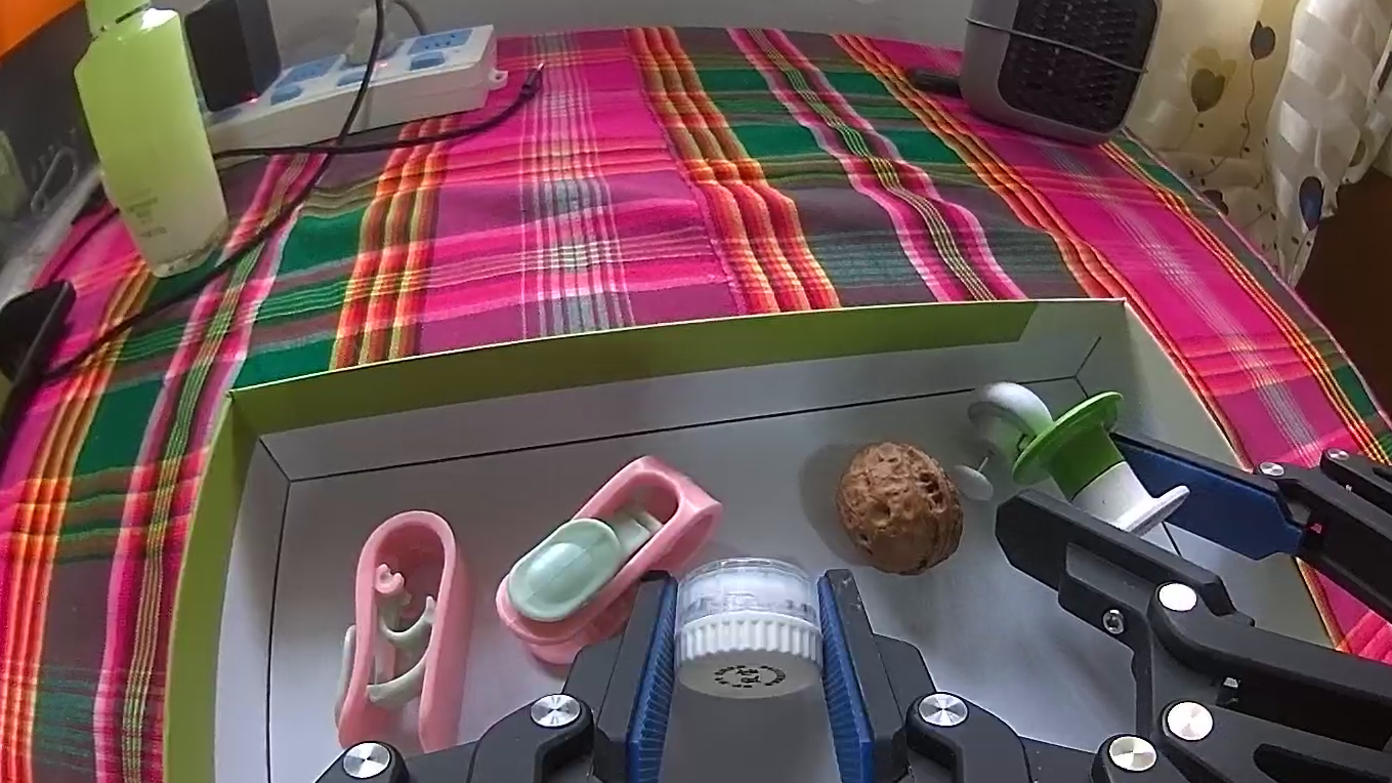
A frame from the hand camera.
The physical width of the wrinkled brown walnut comes out to 25 mm.
The wrinkled brown walnut lies at roughly 126 mm from the camera.
From the viewpoint of this photo, the plaid cloth is 235 mm away.
